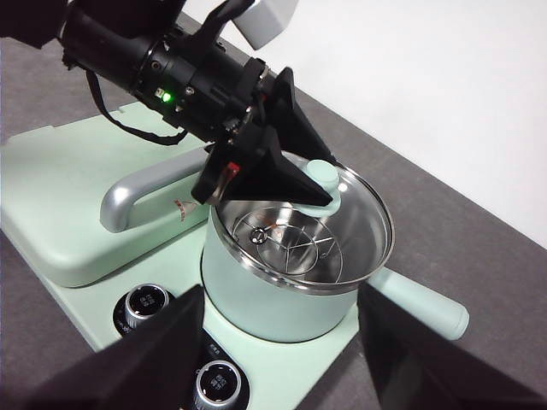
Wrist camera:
Query: Turn the picture a quarter turn counterclockwise: would the chrome handle at (145, 181) be below or above the lid at (321, 255)?
A. above B. below
Result: B
Query: Which direction, right or left as seen in the image, should the chrome handle at (145, 181) be nudged to get it closer to the lid at (321, 255)?
A. left B. right
Result: B
Query: A graduated filter darkens the photo progressively toward its bottom edge. Which of the lid at (321, 255) or the chrome handle at (145, 181) gets darkened more?
A. the chrome handle B. the lid
Result: B
